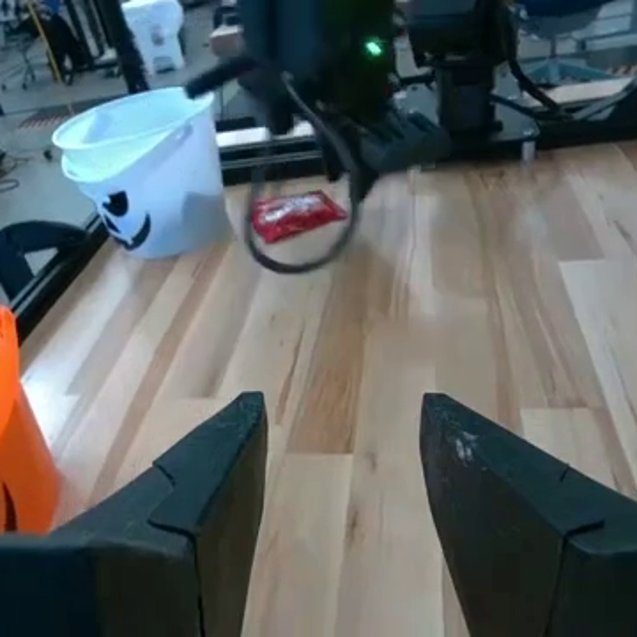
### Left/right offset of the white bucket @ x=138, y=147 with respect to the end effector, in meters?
Left 0.138 m.

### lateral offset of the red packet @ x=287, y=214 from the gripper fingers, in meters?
Left 0.021 m.

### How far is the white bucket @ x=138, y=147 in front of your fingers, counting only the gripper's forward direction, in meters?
0.380 m.

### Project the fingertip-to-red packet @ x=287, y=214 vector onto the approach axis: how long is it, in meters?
0.435 m.

